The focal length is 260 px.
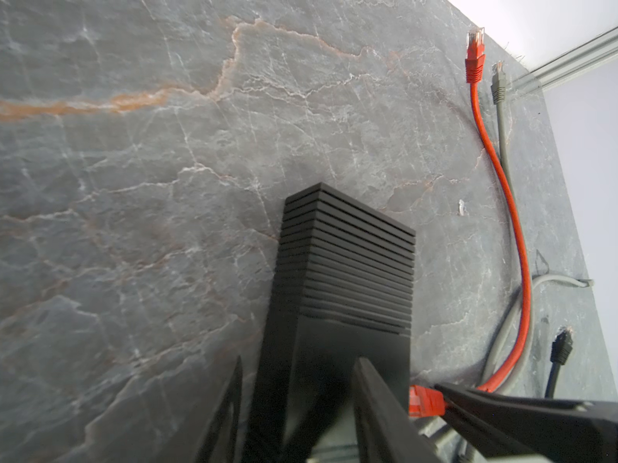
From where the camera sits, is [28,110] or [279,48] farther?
[279,48]

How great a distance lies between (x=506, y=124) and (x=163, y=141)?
0.410 metres

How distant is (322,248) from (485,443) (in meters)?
0.123

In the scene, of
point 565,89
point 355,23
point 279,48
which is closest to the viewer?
point 279,48

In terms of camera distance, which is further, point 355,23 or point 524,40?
point 524,40

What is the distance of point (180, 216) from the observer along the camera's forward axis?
98 millimetres

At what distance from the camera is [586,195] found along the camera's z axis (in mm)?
495

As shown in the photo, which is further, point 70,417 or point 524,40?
point 524,40

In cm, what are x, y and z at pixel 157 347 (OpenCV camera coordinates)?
(-5.3, 3.8, 8.8)

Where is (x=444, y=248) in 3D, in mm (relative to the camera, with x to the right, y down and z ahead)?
(104, 12, 210)

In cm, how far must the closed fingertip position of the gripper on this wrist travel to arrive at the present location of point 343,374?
1.9

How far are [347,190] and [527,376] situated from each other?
0.261 metres

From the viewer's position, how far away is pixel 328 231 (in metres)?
0.105

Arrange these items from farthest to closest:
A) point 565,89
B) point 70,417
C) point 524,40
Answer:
1. point 565,89
2. point 524,40
3. point 70,417

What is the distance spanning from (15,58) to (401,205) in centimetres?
19.5

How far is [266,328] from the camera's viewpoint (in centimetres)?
10.7

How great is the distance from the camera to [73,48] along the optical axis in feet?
0.281

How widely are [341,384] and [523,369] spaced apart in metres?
0.260

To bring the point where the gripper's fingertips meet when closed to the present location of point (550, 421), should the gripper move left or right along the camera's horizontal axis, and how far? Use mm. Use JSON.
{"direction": "right", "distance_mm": 104}

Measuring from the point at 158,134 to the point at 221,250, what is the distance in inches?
1.93

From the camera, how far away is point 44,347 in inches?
2.81

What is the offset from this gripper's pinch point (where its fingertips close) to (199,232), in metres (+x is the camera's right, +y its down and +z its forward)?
(-0.037, -0.049, 0.007)

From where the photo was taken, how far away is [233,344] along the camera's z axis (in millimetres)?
103

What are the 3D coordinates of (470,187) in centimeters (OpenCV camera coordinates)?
(15.0, -3.9, 25.5)

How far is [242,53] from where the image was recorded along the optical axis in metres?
0.127

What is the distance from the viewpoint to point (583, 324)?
0.407 m

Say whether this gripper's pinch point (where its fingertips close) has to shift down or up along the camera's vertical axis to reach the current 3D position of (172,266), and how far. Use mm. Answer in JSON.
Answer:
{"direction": "up", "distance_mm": 38}
